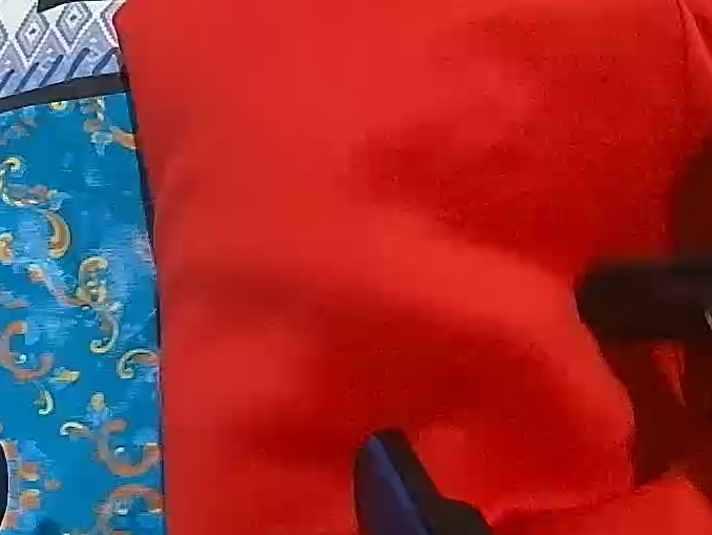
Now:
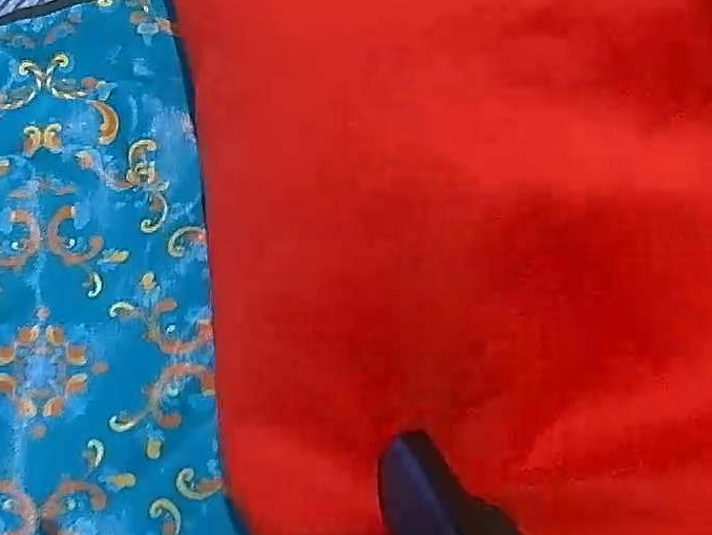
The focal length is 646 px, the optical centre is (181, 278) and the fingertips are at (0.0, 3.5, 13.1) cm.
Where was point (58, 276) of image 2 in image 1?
[9, 392]
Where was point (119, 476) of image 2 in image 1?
out of view
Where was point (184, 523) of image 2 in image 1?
out of view
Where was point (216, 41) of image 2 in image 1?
[177, 157]
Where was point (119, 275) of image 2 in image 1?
[69, 395]
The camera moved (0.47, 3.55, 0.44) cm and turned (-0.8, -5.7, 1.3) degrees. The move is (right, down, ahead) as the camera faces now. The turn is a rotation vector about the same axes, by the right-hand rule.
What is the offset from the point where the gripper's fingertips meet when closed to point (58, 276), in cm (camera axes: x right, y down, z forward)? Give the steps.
Match in image 1: (9, 392)
Lens distortion: small
Without the rotation = (9, 392) rotated by (0.8, 5.7, -1.3) degrees = (79, 384)
Parallax in y = 384 - 276 = 108 px
Pixels from centre = 384 - 278 = 106 px
Depth = (focal length · move down - pixels from centre · move ahead) / parallax = (646 · 3.55 - 106 · 0.44) / 108 = (2293.3 - 46.64) / 108 = 2246.66 / 108 = 20.8 cm
Right of the camera = (x - centre x) · depth / focal length = (58 - 181) · 20.8 / 646 = -4.0 cm
Down from the camera = (y - centre y) · depth / focal length = (276 - 278) · 20.8 / 646 = -0.1 cm
Offset = (right, down, depth) - fingertips = (-4.0, -0.1, 20.8) - (0.0, 3.5, 13.1) = (-4.0, -3.6, 7.7) cm
Between the fingers? no
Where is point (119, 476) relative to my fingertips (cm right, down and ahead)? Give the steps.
Match in image 1: out of view, so can't triangulate
Depth by eye ≈ 17.7 cm
Right of the camera ≈ -1.8 cm
Down from the camera ≈ 5.6 cm
Offset = (right, down, depth) - fingertips = (-1.8, 5.6, 17.7) - (0.0, 3.5, 13.1) = (-1.8, 2.1, 4.6) cm
Between the fingers? no
